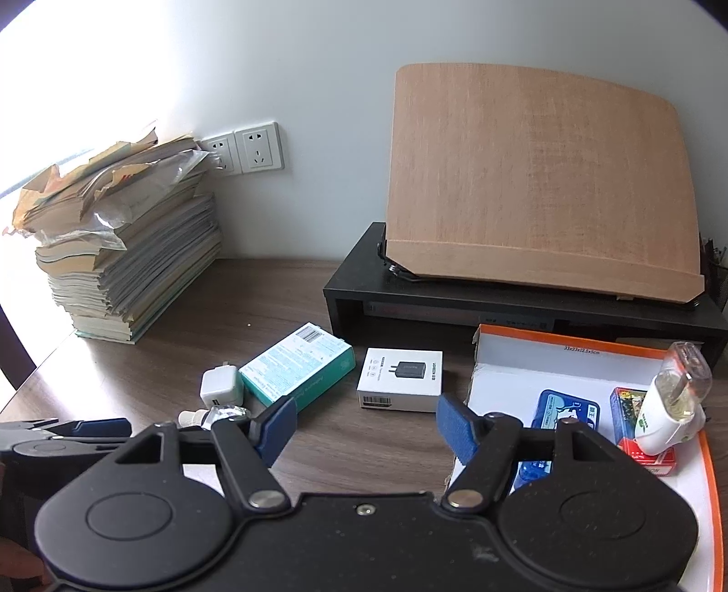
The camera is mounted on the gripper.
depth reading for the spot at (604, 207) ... 28.8 centimetres.
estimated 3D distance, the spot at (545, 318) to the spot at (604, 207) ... 14.4 centimetres.
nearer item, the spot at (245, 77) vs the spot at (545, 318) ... The spot at (545, 318).
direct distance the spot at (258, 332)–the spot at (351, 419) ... 19.5 centimetres.
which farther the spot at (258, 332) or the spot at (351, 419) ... The spot at (258, 332).
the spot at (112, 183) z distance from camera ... 32.7 centimetres.
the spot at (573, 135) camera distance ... 29.1 centimetres.
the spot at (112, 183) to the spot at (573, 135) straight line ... 57.1 centimetres.
